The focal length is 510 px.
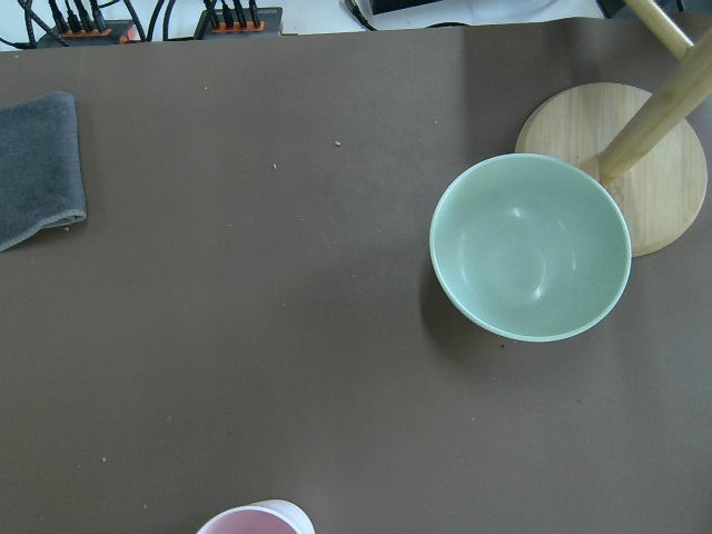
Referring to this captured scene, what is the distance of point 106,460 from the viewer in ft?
1.242

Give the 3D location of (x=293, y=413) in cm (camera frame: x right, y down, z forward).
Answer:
(-4.8, 11.0, 38.2)

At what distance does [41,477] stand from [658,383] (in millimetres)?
458

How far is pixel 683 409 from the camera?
0.371m

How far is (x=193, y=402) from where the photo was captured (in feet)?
1.270

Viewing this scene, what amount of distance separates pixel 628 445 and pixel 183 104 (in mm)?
450

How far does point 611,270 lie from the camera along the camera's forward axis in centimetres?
35.1

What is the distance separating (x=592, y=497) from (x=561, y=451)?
0.118ft

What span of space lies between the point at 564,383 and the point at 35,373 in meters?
0.403

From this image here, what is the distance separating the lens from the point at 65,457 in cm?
38.0

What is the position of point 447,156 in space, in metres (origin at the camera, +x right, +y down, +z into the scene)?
(0.076, -0.092, 0.432)

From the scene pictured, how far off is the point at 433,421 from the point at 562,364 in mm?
105

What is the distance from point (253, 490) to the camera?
369mm

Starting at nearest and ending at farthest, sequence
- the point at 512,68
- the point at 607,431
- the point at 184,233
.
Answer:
the point at 607,431 < the point at 184,233 < the point at 512,68

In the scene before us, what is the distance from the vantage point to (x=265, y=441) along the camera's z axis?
0.378 metres

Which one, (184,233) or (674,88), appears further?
(184,233)

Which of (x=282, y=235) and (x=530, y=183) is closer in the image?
(x=530, y=183)

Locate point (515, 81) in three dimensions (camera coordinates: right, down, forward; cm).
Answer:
(13.8, -16.0, 44.7)

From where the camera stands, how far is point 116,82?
0.464 meters

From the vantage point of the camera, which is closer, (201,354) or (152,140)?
(201,354)

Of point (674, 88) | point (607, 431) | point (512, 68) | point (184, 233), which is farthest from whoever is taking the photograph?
point (512, 68)

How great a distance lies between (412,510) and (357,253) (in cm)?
19.3

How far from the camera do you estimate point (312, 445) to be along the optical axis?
0.375 meters
